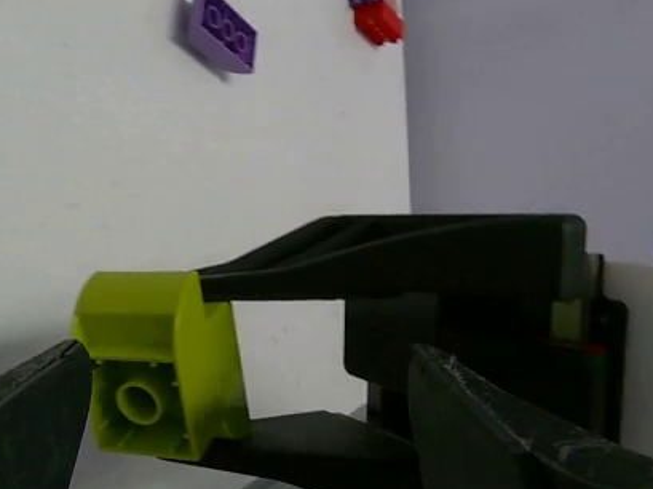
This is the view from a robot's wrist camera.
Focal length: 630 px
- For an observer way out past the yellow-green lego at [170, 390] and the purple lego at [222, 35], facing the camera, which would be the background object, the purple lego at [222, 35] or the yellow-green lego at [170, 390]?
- the yellow-green lego
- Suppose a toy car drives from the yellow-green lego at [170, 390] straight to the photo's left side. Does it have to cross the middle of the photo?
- no
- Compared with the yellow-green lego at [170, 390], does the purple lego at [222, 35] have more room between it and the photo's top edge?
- no
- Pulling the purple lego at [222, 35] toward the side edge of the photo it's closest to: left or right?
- left
